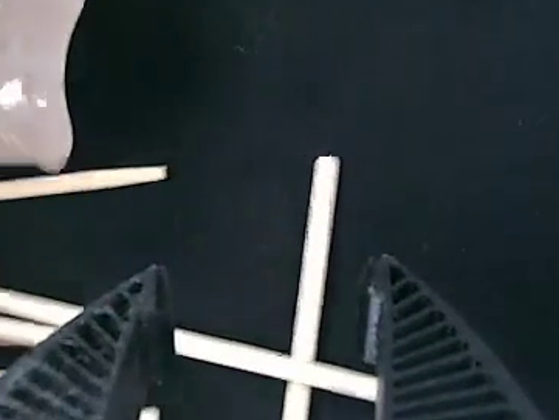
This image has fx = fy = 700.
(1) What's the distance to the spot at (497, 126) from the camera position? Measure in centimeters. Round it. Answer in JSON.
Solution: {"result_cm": 22}
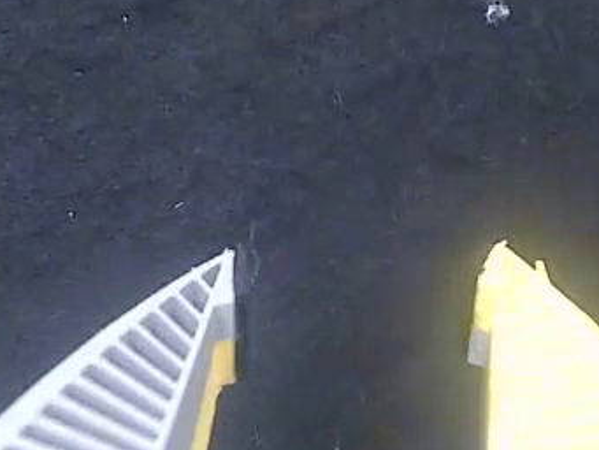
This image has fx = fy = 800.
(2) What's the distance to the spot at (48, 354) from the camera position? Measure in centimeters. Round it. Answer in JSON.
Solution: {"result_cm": 20}
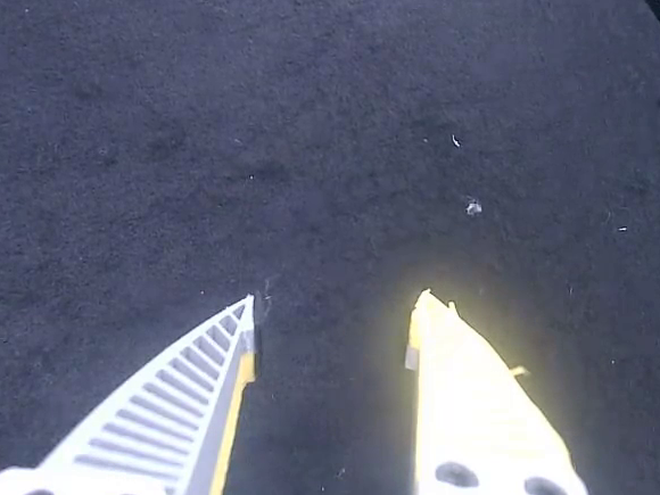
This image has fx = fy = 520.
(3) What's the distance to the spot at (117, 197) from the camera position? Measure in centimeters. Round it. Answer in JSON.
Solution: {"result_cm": 21}
